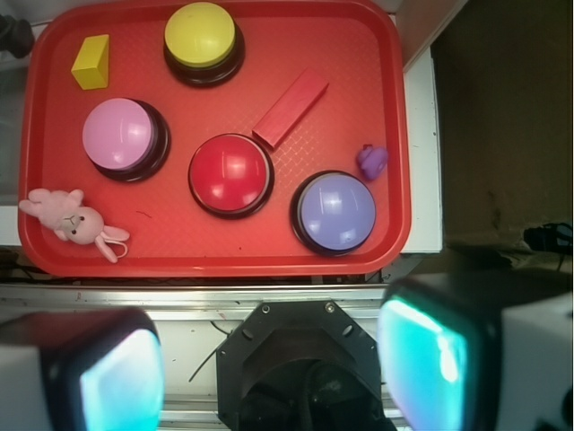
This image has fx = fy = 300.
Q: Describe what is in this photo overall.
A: A red tray holds four round buttons with dark bases, coloured yellow, pink, red and bluish purple, along with a yellow block, a long red block, a small purple object and a pink plush bunny. Below the tray are metal rails and a black mount, with the gripper's two glowing blue-green fingertips in the bottom corners. A dark floor area is visible on the right.
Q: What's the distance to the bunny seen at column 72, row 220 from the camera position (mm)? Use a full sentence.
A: From where the picture was taken, the bunny seen at column 72, row 220 is about 271mm away.
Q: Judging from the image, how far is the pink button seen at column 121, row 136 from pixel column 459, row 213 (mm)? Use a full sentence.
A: The actual distance between the pink button seen at column 121, row 136 and pixel column 459, row 213 is close to 360mm.
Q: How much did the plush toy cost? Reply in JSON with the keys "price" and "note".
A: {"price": null, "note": "The photo doesn't show what the plush toy cost, so I can't tell."}
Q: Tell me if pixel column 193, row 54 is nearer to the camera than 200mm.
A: No.
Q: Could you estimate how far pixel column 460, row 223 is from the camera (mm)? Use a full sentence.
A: In camera coordinates, pixel column 460, row 223 has a depth of 318mm.
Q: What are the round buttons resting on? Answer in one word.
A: Tray
